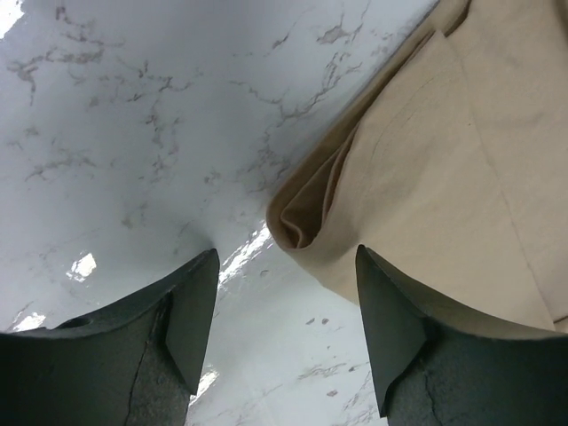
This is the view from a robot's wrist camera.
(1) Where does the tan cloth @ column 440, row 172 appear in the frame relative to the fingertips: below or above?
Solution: above
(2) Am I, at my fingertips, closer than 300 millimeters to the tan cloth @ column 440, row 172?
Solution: yes
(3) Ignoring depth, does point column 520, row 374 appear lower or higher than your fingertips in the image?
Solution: lower
